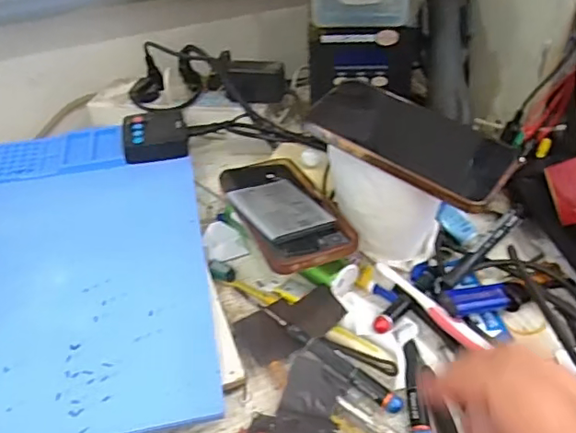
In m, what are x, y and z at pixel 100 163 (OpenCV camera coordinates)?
(-0.204, -0.058, 0.599)

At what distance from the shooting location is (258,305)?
0.479 meters

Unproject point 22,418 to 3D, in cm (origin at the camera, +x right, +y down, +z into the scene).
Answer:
(-18.4, 14.0, 38.2)

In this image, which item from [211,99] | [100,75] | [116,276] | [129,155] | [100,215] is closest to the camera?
[116,276]

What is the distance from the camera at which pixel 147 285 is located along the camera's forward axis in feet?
1.539

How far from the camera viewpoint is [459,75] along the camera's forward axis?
53.8cm

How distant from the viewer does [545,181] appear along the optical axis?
1.736 feet

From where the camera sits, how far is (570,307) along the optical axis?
17.74 inches

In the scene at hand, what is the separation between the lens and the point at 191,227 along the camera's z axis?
20.61 inches

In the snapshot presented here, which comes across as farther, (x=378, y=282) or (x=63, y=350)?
(x=378, y=282)

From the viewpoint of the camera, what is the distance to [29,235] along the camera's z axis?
0.522 m

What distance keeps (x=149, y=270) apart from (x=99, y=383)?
11.0cm

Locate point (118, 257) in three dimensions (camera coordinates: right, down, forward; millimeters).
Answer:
(-152, 37, 495)

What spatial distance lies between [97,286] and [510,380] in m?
0.351

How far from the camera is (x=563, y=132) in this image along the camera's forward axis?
1.966 ft

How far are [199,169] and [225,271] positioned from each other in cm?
18.6

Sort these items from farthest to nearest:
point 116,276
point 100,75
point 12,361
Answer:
1. point 100,75
2. point 116,276
3. point 12,361

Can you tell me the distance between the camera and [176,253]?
1.619ft

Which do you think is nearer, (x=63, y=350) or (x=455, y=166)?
(x=63, y=350)

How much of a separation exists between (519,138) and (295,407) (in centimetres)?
38.3

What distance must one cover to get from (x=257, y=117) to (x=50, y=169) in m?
0.232

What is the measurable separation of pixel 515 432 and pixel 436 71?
0.403 metres

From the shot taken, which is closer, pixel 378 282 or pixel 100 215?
pixel 378 282
